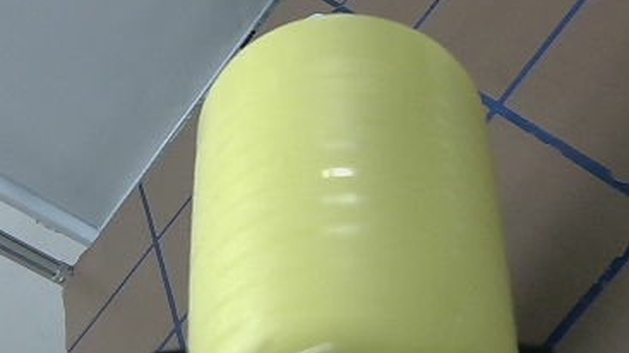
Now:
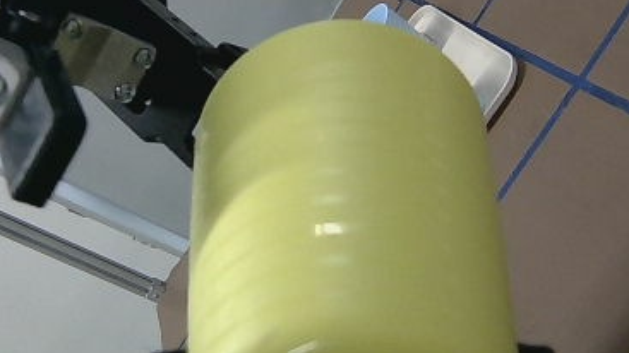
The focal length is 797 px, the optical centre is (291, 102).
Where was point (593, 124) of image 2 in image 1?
[507, 146]
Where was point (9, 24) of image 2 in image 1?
moved
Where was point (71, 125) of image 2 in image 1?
moved
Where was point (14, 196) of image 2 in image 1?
moved
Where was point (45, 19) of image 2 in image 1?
moved
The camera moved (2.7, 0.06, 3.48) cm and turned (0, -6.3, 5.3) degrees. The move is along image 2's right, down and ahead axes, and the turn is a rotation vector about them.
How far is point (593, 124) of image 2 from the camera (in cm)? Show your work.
Match in image 1: (507, 146)
Lens distortion: small
Corrected for the turn = (507, 146) rotated by (0, 6.3, -5.3) degrees = (608, 123)
Parallax in x = 608 - 593 = 15 px
Pixels from centre = 608 - 291 = 317 px
Depth = (focal length · move right - pixels from centre · move ahead) / parallax = (797 · 2.7 - 317 · 3.48) / 15 = (2151.9 - 1103.16) / 15 = 1048.74 / 15 = 69.9 cm
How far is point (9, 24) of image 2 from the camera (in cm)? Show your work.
Match in image 1: it moved, so can't triangulate
Depth ≈ 19.8 cm
